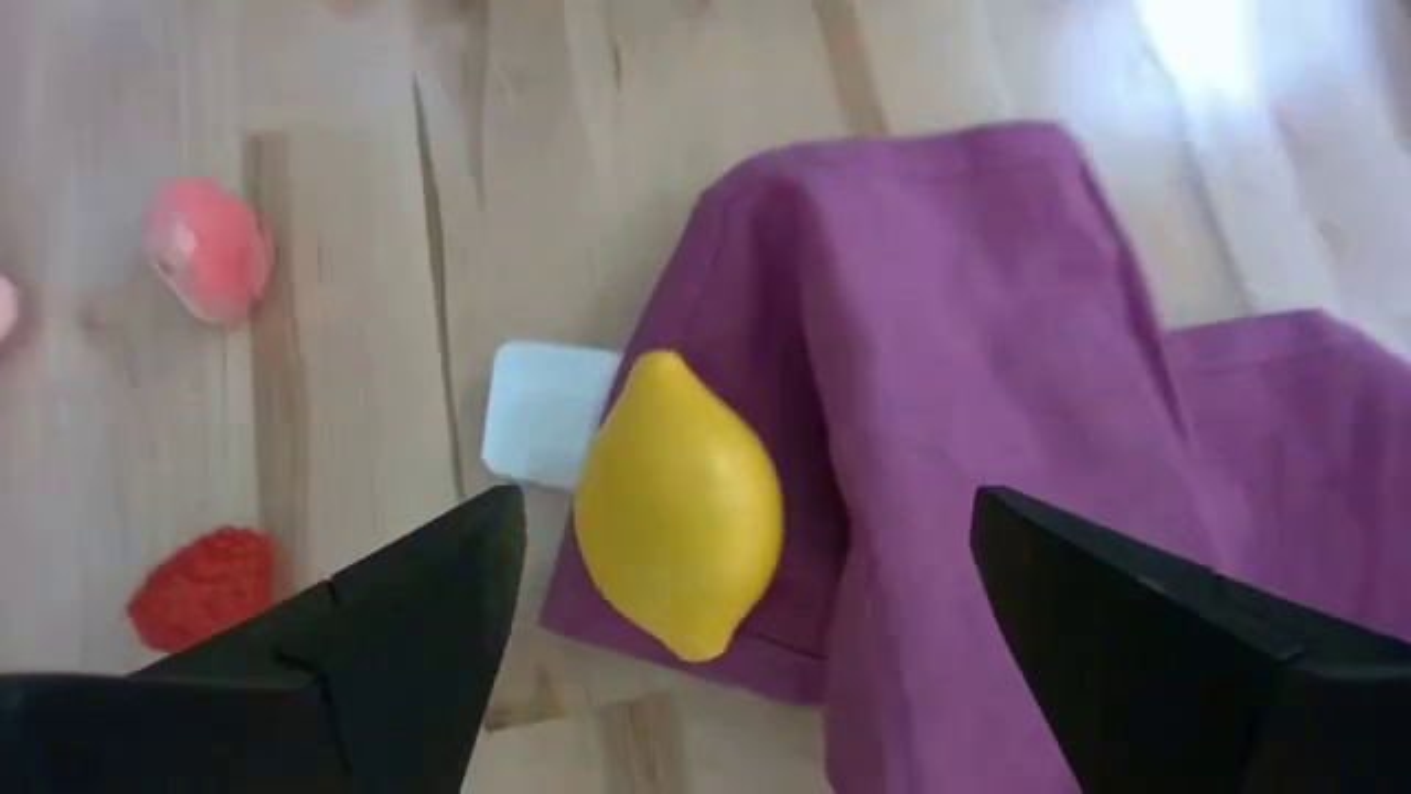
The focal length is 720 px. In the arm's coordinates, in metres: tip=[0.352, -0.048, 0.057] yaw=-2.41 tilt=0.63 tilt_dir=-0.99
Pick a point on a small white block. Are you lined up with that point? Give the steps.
Small white block: pixel (543, 409)
Spot straight below the gripper: (743, 531)
Error right in the image ≈ -0.043 m
Error up in the image ≈ 0.030 m
Image right, in the arm's axes = (cos(yaw), sin(yaw)) = (cos(-2.41), sin(-2.41)) = (-0.744, -0.668)
Image up, in the arm's axes = (-sin(yaw), cos(yaw)) = (0.668, -0.744)
Move = error right × image right + error up × image up = -0.043 × (-0.744, -0.668) + 0.030 × (0.668, -0.744) = (0.052, 0.006) m
Goal = tip + move = (0.352, -0.048) + (0.052, 0.006) = (0.404, -0.042) m
Distance to move = √(0.052² + 0.006²) = 0.052 m
Lined up (within 0.02 m)? 0.052 ≥ 0.02, so no
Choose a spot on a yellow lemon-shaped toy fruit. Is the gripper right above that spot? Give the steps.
Yellow lemon-shaped toy fruit: pixel (677, 506)
Spot straight below the gripper: (743, 531)
Error right in the image ≈ -0.012 m
Error up in the image ≈ 0.004 m
Image right, in the arm's axes = (cos(yaw), sin(yaw)) = (cos(-2.41), sin(-2.41)) = (-0.744, -0.668)
Image up, in the arm's axes = (-sin(yaw), cos(yaw)) = (0.668, -0.744)
Move = error right × image right + error up × image up = -0.012 × (-0.744, -0.668) + 0.004 × (0.668, -0.744) = (0.012, 0.005) m
Goal = tip + move = (0.352, -0.048) + (0.012, 0.005) = (0.364, -0.043) m
Distance to move = √(0.012² + 0.005²) = 0.013 m
Lined up (within 0.02 m)? 0.013 < 0.02, so yes
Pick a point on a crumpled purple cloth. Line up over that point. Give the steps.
Crumpled purple cloth: pixel (1037, 378)
Spot straight below the gripper: (743, 531)
Error right in the image ≈ 0.081 m
Error up in the image ≈ 0.041 m
Image right, in the arm's axes = (cos(yaw), sin(yaw)) = (cos(-2.41), sin(-2.41)) = (-0.744, -0.668)
Image up, in the arm's axes = (-sin(yaw), cos(yaw)) = (0.668, -0.744)
Move = error right × image right + error up × image up = 0.081 × (-0.744, -0.668) + 0.041 × (0.668, -0.744) = (-0.033, -0.085) m
Goal = tip + move = (0.352, -0.048) + (-0.033, -0.085) = (0.319, -0.133) m
Distance to move = √((-0.033)² + (-0.085)²) = 0.091 m
Lined up already (within 0.02 m)? 0.091 ≥ 0.02, so no
